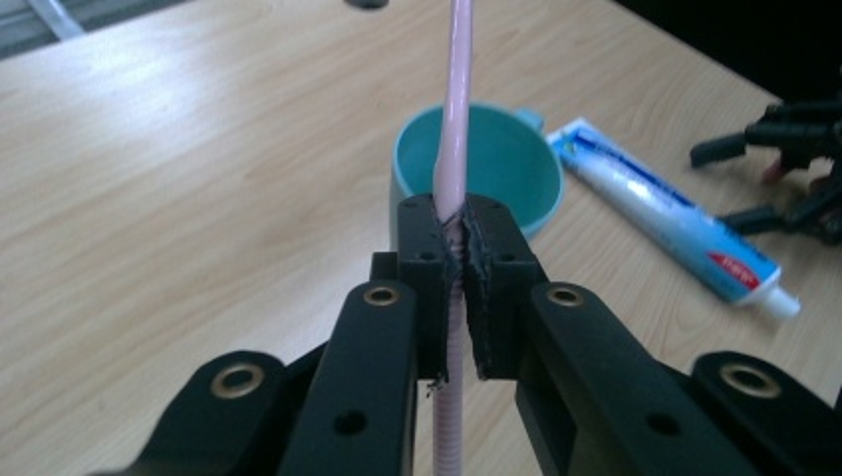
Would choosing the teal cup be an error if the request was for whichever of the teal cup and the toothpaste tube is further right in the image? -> Yes.
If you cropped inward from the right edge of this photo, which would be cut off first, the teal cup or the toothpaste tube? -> The toothpaste tube.
